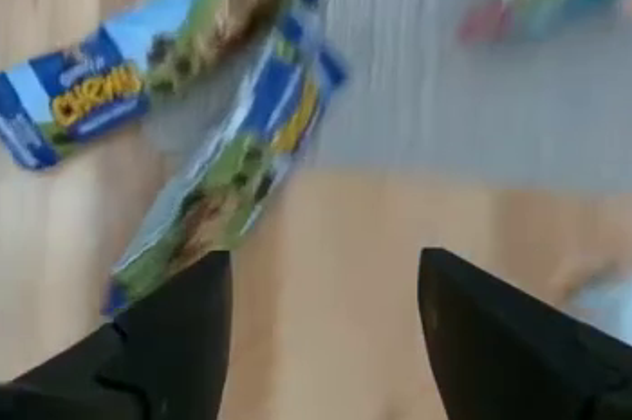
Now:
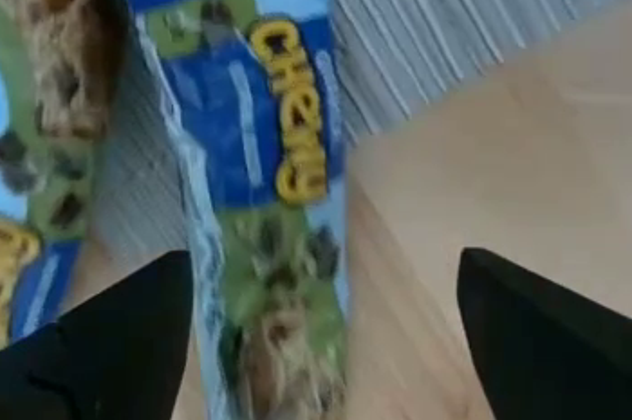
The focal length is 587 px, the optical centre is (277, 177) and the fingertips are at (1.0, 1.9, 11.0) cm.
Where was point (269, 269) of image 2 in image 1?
[242, 169]
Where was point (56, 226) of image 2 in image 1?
[153, 88]
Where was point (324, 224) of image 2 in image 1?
[276, 171]
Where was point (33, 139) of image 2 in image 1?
[180, 46]
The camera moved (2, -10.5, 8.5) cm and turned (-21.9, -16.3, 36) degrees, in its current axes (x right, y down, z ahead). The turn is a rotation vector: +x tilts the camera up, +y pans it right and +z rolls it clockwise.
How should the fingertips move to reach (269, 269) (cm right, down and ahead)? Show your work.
Same point in image 1: (242, 169)
Lens distortion: small
With the camera's turn undone = (242, 169) rotated by (21.9, 16.3, -36) degrees = (333, -86)
Shift in y = -86 - 269 = -355 px
Pixels from centre = -86 - 177 = -263 px
Depth = (focal length * move down - pixels from centre * move ahead) / shift = (587 * (-10.5) - (-263) * 8.5) / (-355) = (-6163.5 - (-2235.5)) / (-355) = -3928 / (-355) = 11.1 cm
Right of the camera = (x - centre x) * depth / focal length = (269 - 277) * 11.1 / 587 = -0.2 cm
Down from the camera = (y - centre y) * depth / focal length = (269 - 177) * 11.1 / 587 = 1.7 cm
Offset = (right, down, depth) - fingertips = (-0.2, 1.7, 11.1) - (1.0, 1.9, 11.0) = (-1.2, -0.2, 0.1) cm
Between the fingers? yes
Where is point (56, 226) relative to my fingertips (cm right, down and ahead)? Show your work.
Same point in image 1: (153, 88)
Lens distortion: small
With the camera's turn undone = (153, 88) rotated by (21.9, 16.3, -36) degrees = (204, -96)
Shift in y = -96 - 226 = -322 px
Pixels from centre = -96 - 177 = -273 px
Depth = (focal length * move down - pixels from centre * move ahead) / shift = (587 * (-10.5) - (-273) * 8.5) / (-322) = (-6163.5 - (-2320.5)) / (-322) = -3843 / (-322) = 11.9 cm
Right of the camera = (x - centre x) * depth / focal length = (56 - 277) * 11.9 / 587 = -4.5 cm
Down from the camera = (y - centre y) * depth / focal length = (226 - 177) * 11.9 / 587 = 1.0 cm
Offset = (right, down, depth) - fingertips = (-4.5, 1.0, 11.9) - (1.0, 1.9, 11.0) = (-5.5, -0.9, 0.9) cm
Between the fingers? no
